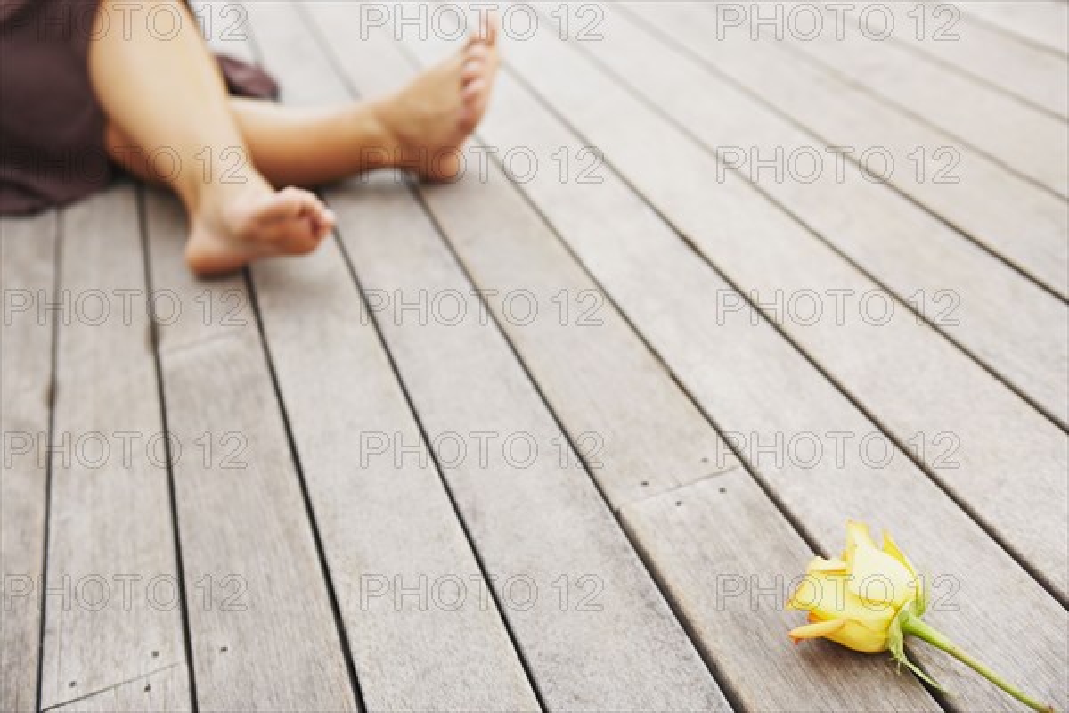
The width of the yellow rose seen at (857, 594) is 7 cm.
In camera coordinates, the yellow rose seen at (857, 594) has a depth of 69 cm.
